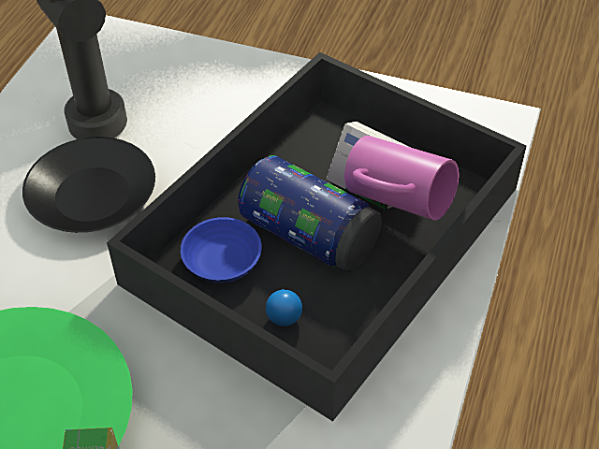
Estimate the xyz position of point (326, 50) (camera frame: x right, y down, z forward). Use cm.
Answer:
(7.4, -48.7, 262.8)

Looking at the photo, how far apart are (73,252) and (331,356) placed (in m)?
0.336

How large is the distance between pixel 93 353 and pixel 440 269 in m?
0.387

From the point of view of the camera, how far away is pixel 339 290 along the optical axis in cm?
106.5

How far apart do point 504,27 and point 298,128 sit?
1622mm

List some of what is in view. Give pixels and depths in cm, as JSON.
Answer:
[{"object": "jar", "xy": [309, 212], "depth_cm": 104.3}, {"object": "bowl", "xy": [221, 250], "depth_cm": 110.0}]

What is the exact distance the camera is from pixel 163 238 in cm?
109.7

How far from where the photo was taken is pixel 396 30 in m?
2.684

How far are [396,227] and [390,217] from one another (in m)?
0.017

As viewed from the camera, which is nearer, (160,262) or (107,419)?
(107,419)

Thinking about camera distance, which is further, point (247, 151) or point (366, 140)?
point (247, 151)

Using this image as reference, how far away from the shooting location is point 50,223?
3.645 ft

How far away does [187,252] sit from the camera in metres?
1.084

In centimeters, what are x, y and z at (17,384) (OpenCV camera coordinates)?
(-29.6, 16.8, 98.6)

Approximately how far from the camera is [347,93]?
123.3 cm

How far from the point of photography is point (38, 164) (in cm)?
117.3

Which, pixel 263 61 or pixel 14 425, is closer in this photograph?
pixel 14 425

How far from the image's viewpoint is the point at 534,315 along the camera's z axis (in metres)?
2.031
